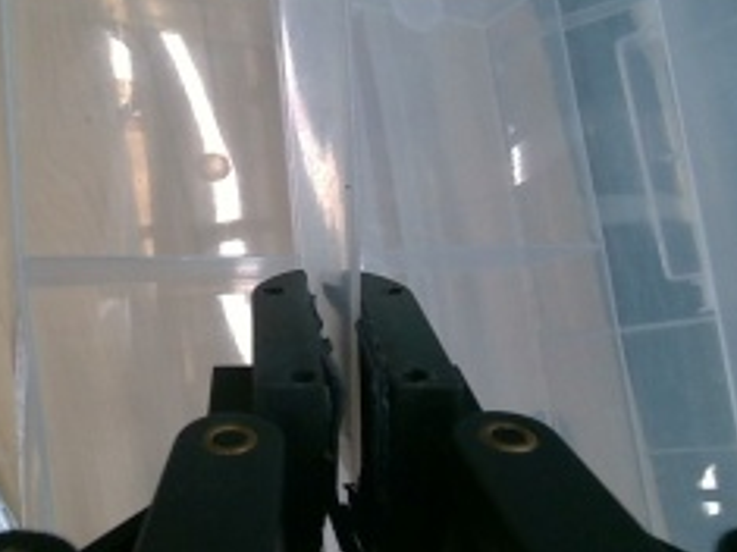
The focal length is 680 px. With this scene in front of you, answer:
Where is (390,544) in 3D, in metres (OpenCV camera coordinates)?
(0.002, 0.032, 0.083)

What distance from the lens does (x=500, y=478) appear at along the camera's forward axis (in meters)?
0.067

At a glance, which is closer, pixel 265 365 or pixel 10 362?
pixel 265 365

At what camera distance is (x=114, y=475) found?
262 millimetres

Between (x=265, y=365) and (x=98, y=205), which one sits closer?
(x=265, y=365)

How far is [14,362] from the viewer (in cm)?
24.8

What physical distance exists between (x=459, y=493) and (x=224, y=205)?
0.257 metres

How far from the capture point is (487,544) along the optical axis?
2.55 inches

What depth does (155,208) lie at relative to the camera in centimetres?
29.1

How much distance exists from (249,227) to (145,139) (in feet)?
0.202

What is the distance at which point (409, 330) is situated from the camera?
0.301 feet

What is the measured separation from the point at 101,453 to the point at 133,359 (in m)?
0.040

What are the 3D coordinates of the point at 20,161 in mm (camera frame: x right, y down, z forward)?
(-142, -47, 261)

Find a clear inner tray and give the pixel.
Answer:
(139,139)

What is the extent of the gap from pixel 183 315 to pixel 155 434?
0.171 feet

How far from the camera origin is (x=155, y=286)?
28.5 cm

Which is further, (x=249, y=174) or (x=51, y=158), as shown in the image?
(x=249, y=174)

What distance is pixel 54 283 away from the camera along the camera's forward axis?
0.857 feet
